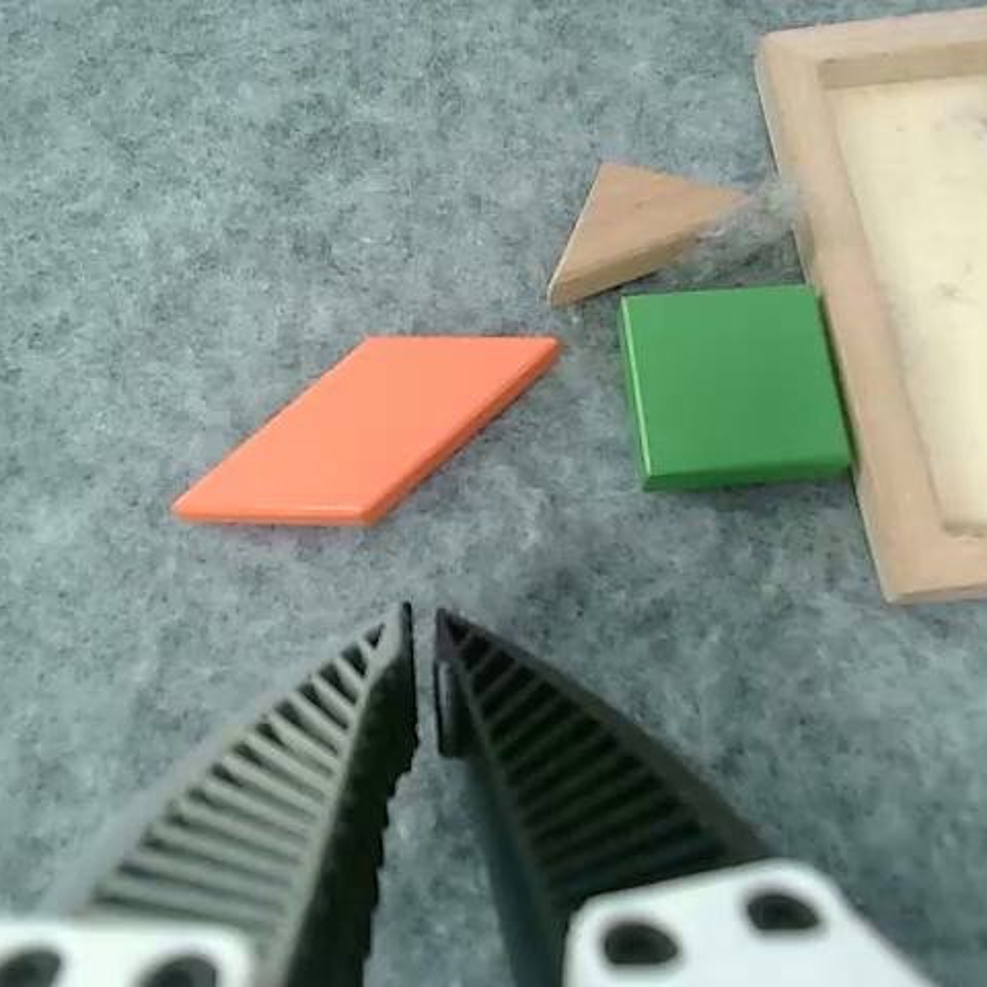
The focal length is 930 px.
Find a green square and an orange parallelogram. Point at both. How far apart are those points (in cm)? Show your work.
Green square: pixel (735, 383), depth ≈ 15.4 cm
Orange parallelogram: pixel (369, 430), depth ≈ 15.7 cm
Offset across the image ≈ 6.1 cm
Depth offset = 15.7 − 15.4 = 0.3 cm
Straight-line distance = √(offset across the image² + depth offset²) = √(6.1² + 0.3²) = 6.1 cm
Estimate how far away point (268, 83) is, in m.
0.195
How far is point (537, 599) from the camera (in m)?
0.152
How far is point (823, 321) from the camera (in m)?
0.165
